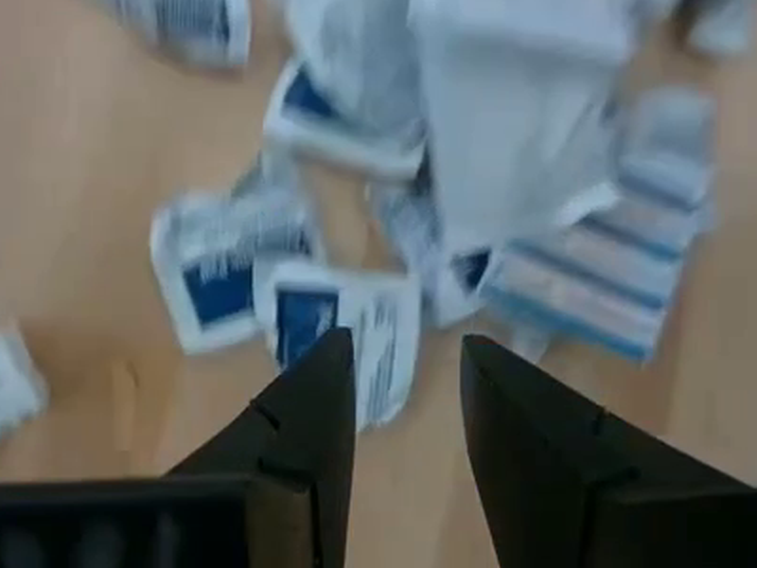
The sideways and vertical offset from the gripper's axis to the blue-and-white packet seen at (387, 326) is 2 millimeters left and 27 millimeters down.
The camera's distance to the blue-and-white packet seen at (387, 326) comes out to 181 millimeters.
